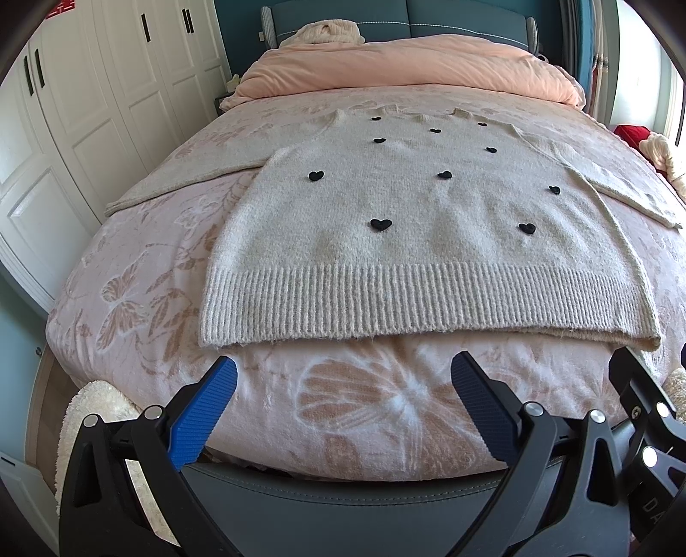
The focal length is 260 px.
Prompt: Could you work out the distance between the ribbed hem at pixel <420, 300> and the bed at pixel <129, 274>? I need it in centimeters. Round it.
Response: Close to 33 cm.

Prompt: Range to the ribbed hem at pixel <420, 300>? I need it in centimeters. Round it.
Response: Close to 18 cm.

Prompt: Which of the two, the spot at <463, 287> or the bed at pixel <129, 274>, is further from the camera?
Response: That's the bed at pixel <129, 274>.

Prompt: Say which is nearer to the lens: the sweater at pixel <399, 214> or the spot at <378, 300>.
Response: The spot at <378, 300> is the nearer one.

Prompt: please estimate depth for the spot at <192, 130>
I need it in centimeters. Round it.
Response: Around 129 cm.

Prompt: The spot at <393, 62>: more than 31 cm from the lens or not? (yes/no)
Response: yes

